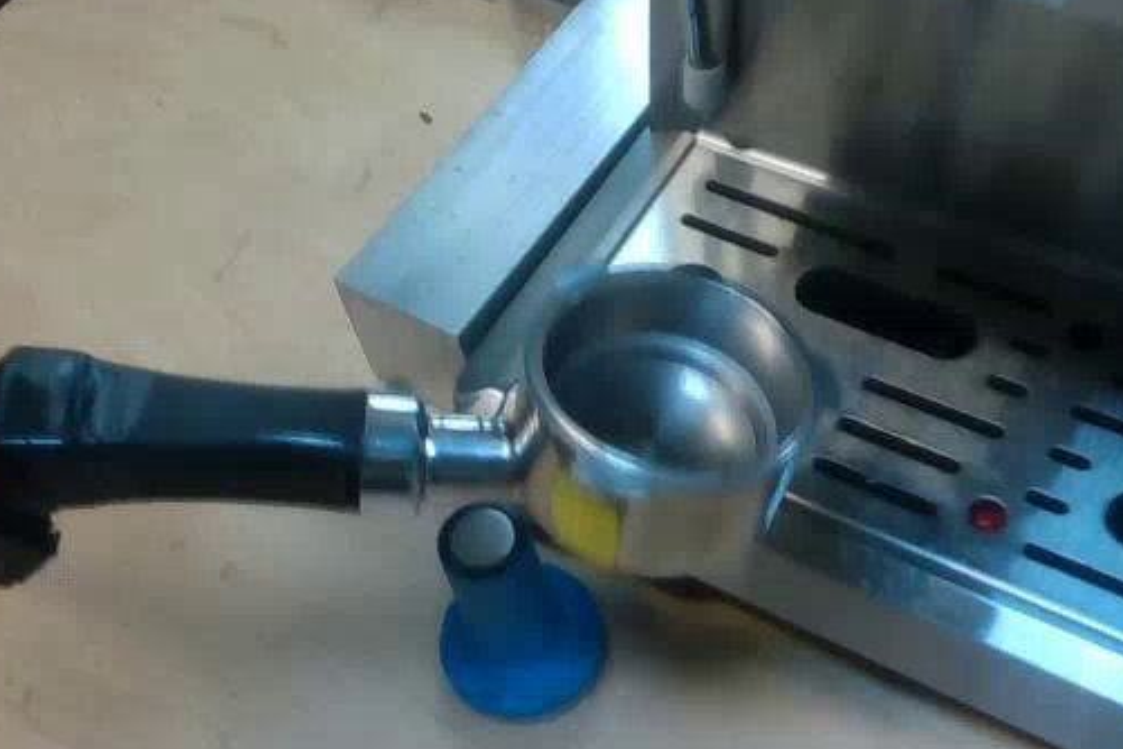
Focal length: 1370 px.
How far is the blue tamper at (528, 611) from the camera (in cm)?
41.5
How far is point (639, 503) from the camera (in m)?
0.263
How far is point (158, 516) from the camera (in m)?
0.465
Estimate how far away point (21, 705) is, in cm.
43.3
